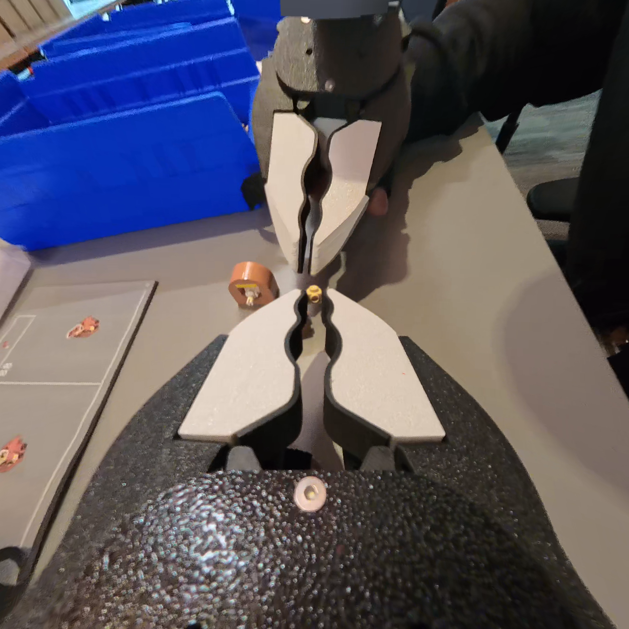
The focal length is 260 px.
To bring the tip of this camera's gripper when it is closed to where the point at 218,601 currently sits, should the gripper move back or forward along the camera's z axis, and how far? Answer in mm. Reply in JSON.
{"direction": "back", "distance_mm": 105}

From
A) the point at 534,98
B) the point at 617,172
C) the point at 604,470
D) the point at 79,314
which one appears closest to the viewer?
the point at 604,470

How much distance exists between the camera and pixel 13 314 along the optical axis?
240mm

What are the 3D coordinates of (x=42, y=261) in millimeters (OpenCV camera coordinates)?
(-287, -56, 278)

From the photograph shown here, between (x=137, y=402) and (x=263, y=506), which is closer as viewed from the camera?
(x=263, y=506)

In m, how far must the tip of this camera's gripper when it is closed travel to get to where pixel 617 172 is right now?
0.22

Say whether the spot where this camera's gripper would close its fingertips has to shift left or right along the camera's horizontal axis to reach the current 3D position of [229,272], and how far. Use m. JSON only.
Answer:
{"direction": "left", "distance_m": 0.075}

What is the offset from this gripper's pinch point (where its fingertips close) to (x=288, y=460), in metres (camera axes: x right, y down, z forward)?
(-0.014, 0.094, 0.008)

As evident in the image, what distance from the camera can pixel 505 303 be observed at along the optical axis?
18.5 cm

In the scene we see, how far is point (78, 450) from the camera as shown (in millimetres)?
166

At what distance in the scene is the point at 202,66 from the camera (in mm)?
314

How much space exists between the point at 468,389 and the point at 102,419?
23.8 cm

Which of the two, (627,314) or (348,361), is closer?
(348,361)

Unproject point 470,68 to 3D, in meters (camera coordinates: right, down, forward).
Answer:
(0.145, -0.228, 0.245)

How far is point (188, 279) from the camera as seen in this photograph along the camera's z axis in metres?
0.24

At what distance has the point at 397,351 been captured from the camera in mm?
88

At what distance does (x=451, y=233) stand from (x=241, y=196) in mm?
195

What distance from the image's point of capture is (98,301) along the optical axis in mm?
234

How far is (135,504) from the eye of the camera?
5.1cm

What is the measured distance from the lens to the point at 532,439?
141mm

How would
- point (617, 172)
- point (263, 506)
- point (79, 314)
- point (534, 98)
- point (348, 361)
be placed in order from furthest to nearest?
point (534, 98), point (79, 314), point (617, 172), point (348, 361), point (263, 506)

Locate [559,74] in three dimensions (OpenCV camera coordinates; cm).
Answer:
(24.7, -24.3, 26.7)

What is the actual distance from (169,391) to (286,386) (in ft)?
0.11

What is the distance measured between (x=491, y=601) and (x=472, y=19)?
37.7cm

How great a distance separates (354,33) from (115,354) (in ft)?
0.85

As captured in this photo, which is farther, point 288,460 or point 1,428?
point 1,428

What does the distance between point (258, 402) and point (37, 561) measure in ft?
0.61
